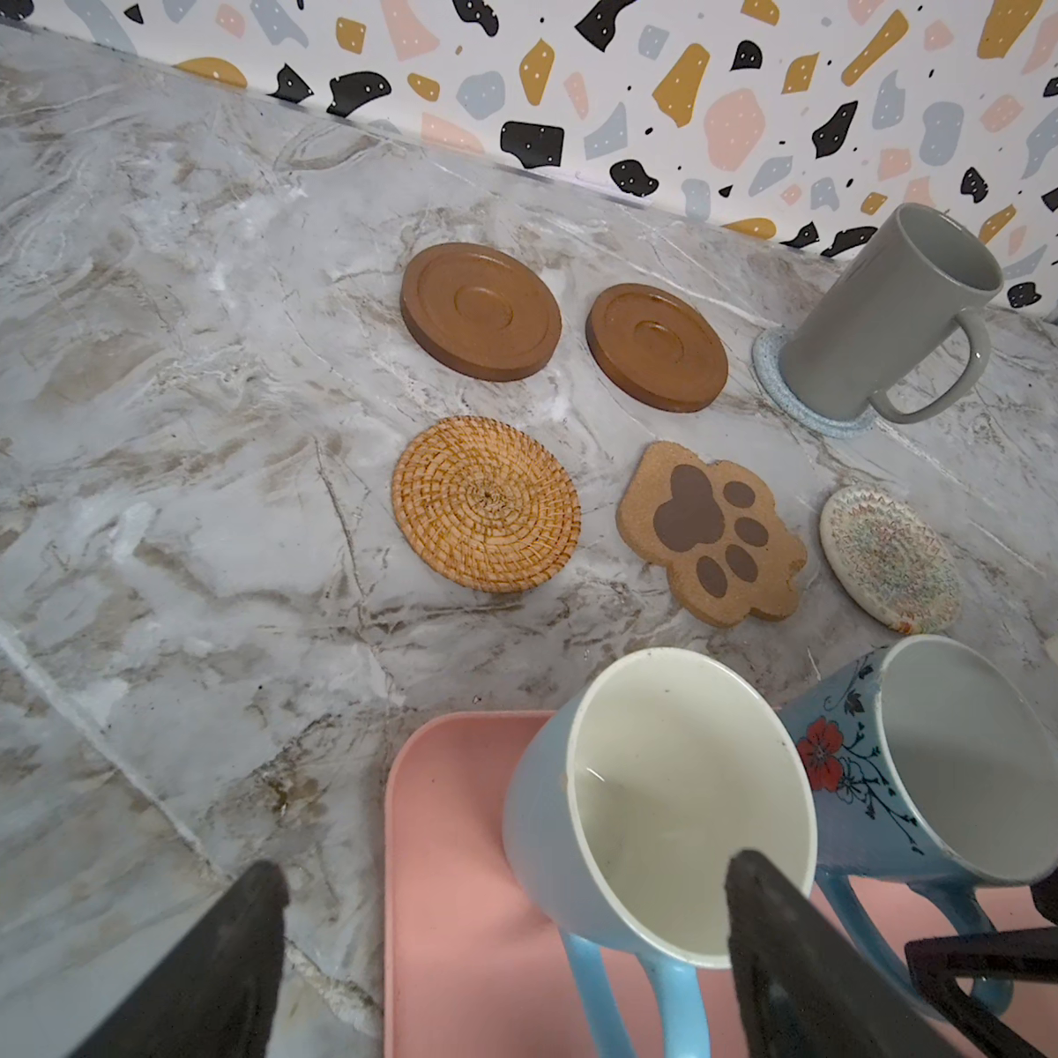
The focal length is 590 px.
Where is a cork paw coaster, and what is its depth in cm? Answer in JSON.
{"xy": [699, 512], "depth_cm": 36.5}
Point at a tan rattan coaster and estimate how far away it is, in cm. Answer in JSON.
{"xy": [481, 490], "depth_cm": 32.6}
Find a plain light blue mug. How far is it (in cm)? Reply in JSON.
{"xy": [658, 777], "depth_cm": 23.9}
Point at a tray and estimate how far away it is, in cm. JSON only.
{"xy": [481, 997], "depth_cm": 22.3}
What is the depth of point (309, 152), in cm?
42.5
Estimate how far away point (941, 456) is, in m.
0.482
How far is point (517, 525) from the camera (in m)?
0.322
